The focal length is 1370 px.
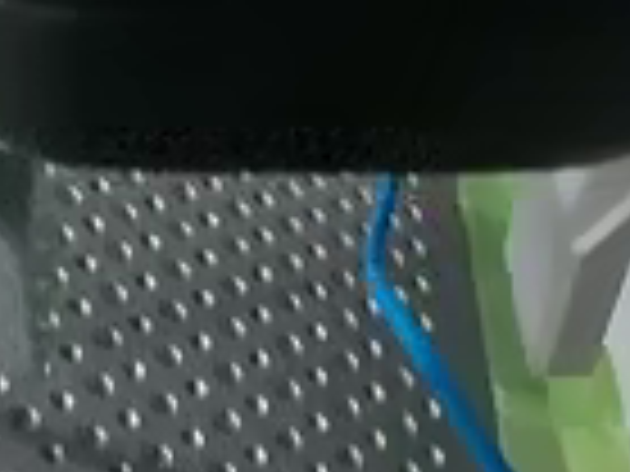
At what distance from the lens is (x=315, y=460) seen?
16.34 inches

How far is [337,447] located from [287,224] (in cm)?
10.1

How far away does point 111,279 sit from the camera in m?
0.438

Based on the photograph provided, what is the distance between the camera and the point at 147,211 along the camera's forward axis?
469 millimetres

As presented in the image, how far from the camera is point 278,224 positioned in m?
0.492

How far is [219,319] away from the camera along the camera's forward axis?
1.458 ft

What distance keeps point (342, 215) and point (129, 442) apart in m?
0.151

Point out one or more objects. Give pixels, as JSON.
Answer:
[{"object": "blue cable", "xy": [491, 460]}]

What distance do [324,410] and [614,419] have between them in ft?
0.369

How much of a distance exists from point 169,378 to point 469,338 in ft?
0.395

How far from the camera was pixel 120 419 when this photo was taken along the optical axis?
0.399 m

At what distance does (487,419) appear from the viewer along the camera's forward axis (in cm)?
45.8

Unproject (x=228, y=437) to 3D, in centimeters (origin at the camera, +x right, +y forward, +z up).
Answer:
(-2.6, 40.9, -6.0)

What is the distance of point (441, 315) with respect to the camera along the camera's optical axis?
0.491 meters

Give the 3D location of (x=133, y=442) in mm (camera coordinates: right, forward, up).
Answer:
(-52, 392, -59)
